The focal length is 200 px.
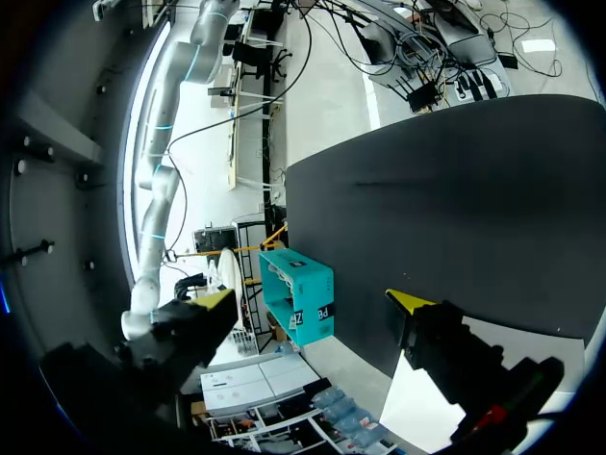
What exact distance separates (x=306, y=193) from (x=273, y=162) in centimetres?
272.4

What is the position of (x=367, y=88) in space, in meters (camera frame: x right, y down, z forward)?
(0.501, -1.084, 1.245)

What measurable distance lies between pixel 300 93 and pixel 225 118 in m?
1.588

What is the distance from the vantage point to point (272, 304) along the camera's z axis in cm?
98.8

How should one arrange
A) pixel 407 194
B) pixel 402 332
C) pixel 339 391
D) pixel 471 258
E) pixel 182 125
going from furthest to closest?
pixel 182 125
pixel 339 391
pixel 407 194
pixel 471 258
pixel 402 332

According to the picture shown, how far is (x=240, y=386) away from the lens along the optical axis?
2275 millimetres

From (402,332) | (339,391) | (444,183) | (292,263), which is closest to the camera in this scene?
(402,332)

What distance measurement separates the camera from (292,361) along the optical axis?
294.2 centimetres

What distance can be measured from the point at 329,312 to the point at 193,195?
300.0cm

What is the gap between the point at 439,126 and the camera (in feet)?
0.958

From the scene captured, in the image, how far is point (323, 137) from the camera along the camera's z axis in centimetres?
194.0

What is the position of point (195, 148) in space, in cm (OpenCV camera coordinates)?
(-178.1, -128.8, 282.7)

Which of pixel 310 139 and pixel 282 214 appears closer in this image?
pixel 310 139

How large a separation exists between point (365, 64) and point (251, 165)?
2793 millimetres

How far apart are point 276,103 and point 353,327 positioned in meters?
3.375

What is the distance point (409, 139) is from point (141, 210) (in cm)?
354.6

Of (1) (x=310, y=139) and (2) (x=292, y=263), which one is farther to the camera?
(1) (x=310, y=139)

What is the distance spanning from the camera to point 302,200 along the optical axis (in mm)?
847

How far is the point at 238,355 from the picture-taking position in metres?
2.954

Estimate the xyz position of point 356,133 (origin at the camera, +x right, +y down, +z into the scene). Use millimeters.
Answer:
(440, -780, 1509)

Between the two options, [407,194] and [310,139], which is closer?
[407,194]

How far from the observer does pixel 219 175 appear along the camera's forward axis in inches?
121.12

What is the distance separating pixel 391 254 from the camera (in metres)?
0.455
